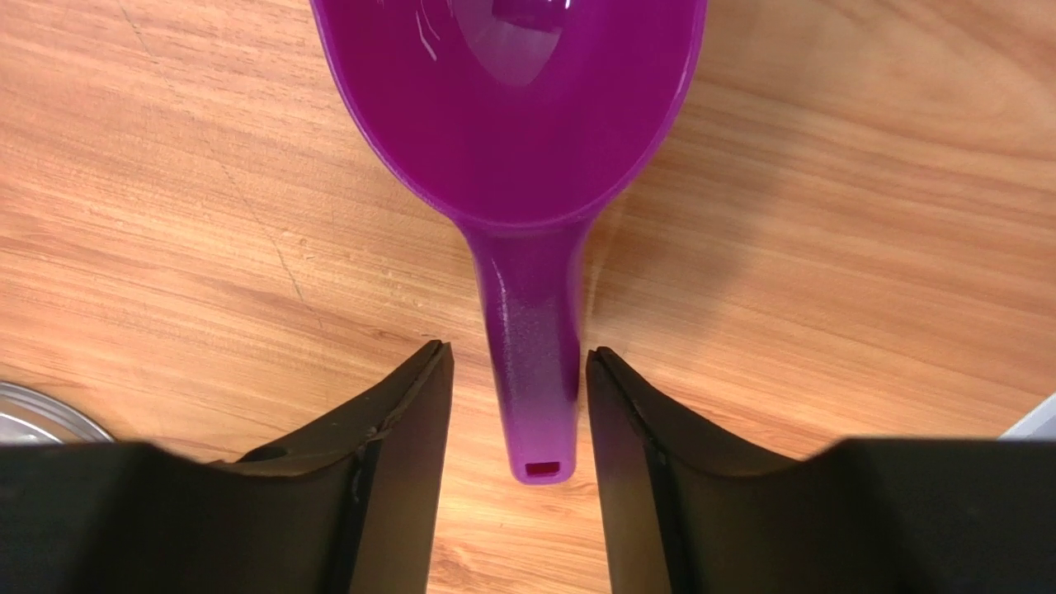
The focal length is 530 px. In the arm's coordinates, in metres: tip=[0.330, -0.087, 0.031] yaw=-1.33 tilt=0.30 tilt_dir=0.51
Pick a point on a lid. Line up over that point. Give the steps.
Lid: at (42, 421)
Spot straight below the gripper: (524, 317)
Error right in the picture ≈ -0.200 m
Error up in the picture ≈ -0.063 m
Picture right, in the arm's axes = (cos(yaw), sin(yaw)) = (cos(-1.33), sin(-1.33)) = (0.238, -0.971)
Picture up, in the arm's axes = (-sin(yaw), cos(yaw)) = (0.971, 0.238)
Move = error right × picture right + error up × picture up = -0.200 × (0.238, -0.971) + (-0.063) × (0.971, 0.238) = (-0.109, 0.179) m
New position = tip + move = (0.330, -0.087) + (-0.109, 0.179) = (0.221, 0.092) m
Distance to move = √((-0.109)² + 0.179²) = 0.210 m
Lined up to begin with (within 0.02 m)? 0.210 ≥ 0.02, so no
